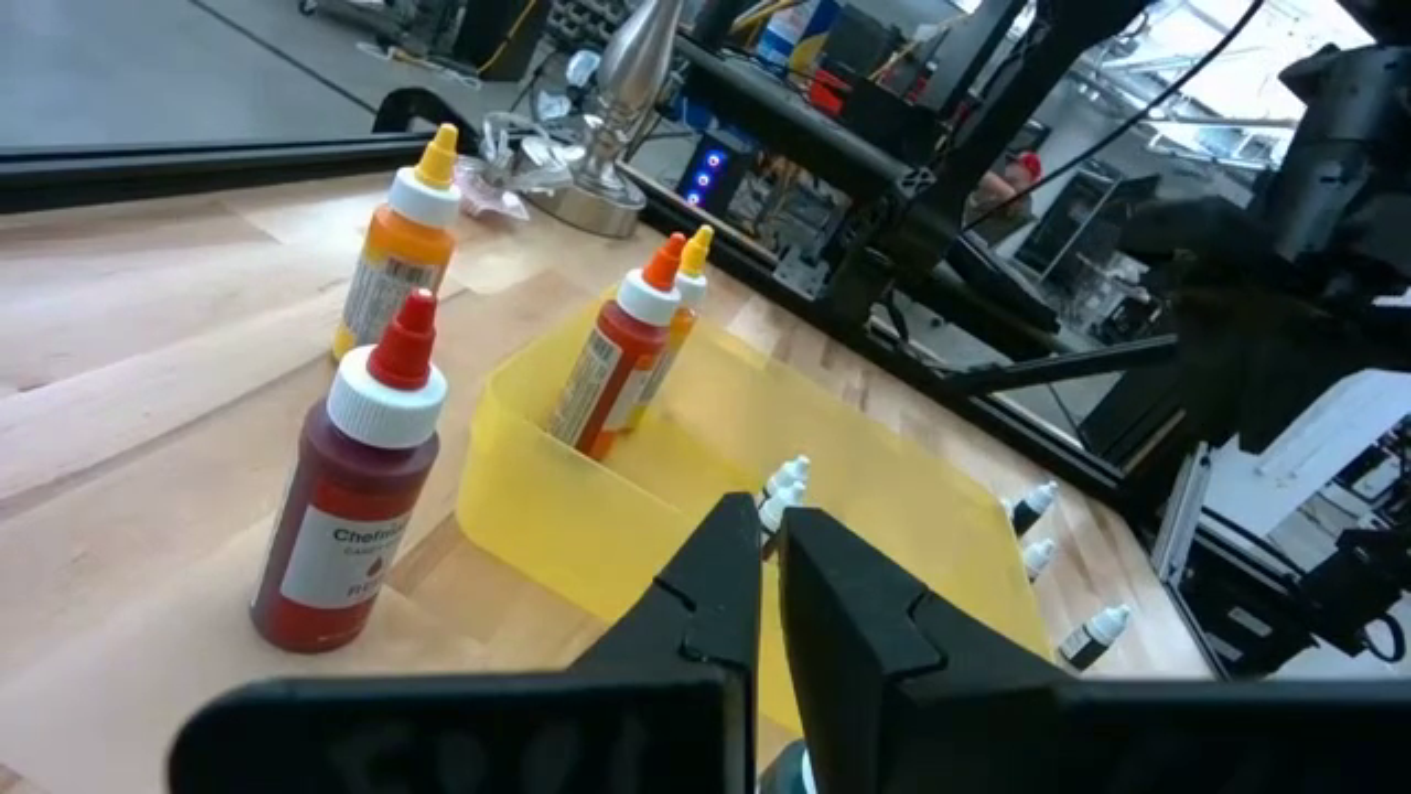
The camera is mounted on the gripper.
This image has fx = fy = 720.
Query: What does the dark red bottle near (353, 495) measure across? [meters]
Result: 0.034 m
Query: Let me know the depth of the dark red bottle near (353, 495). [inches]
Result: 7.6 in
